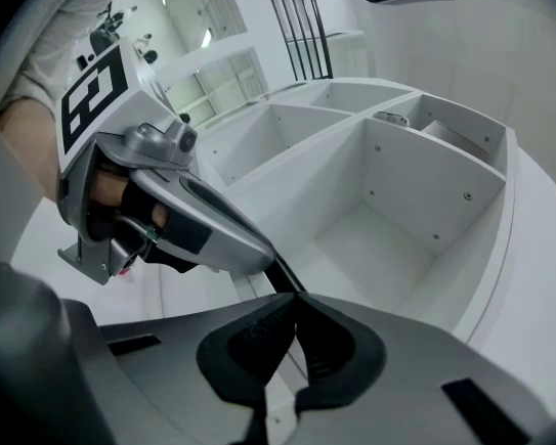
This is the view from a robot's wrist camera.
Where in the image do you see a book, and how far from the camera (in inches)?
book not found
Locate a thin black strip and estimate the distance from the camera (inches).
x=278, y=270, 5 inches
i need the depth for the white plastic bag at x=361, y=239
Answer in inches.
white plastic bag not found
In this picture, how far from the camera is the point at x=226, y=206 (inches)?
5
